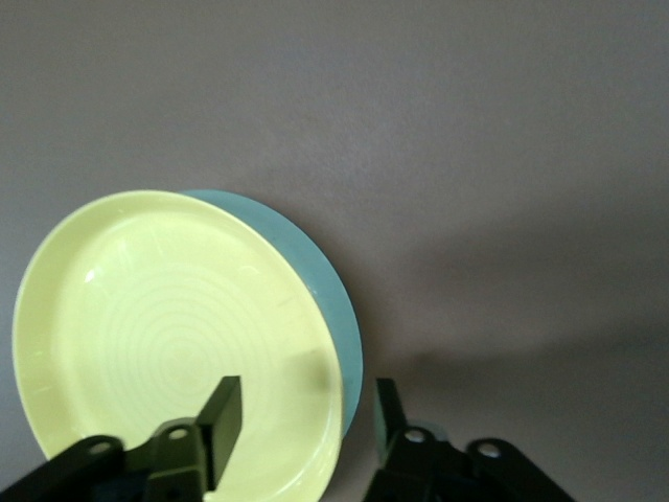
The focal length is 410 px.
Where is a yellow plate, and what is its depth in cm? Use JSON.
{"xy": [157, 324], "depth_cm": 22.4}
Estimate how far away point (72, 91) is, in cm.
24.6
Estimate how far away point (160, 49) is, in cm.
22.6
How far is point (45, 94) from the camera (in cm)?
25.2
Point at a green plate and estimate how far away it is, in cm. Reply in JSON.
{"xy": [329, 293], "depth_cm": 20.0}
